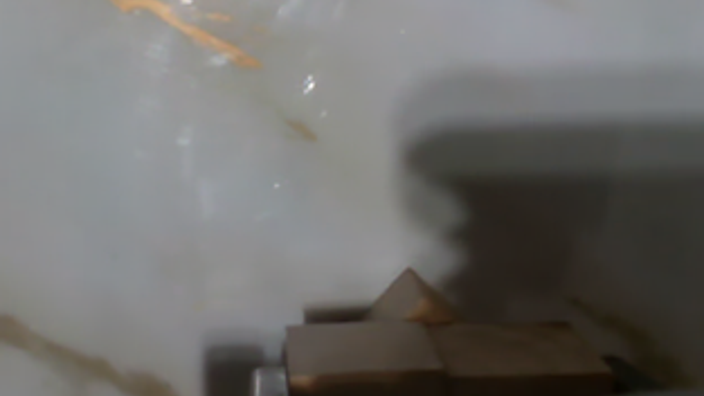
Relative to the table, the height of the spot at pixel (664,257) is 0 inches.
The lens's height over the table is 10 inches.
